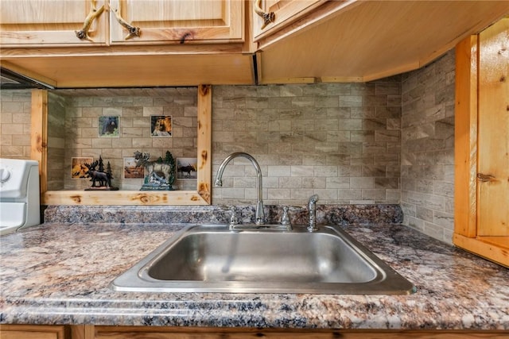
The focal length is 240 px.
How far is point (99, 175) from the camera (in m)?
1.26
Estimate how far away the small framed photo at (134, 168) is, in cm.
132.4
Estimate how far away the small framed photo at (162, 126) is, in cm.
131.9
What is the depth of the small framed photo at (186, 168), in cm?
131.5
